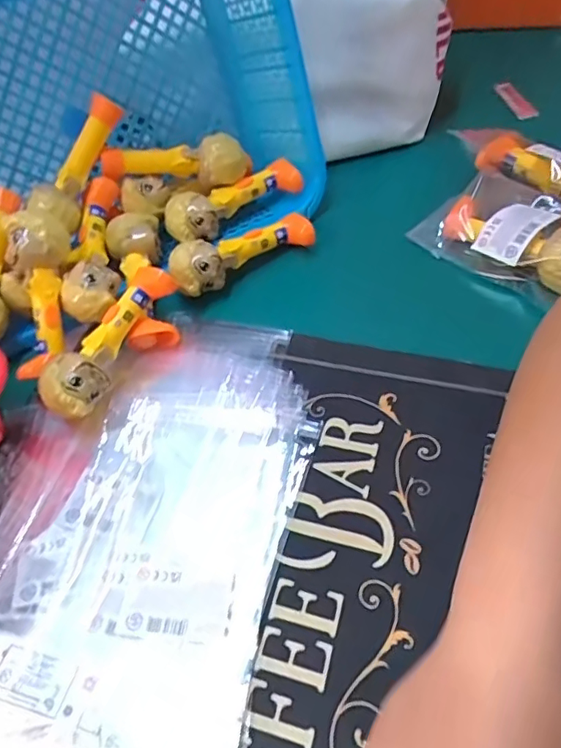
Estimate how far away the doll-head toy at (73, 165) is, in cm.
43.9
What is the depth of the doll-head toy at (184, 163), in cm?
47.4
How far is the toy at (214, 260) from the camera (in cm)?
45.4
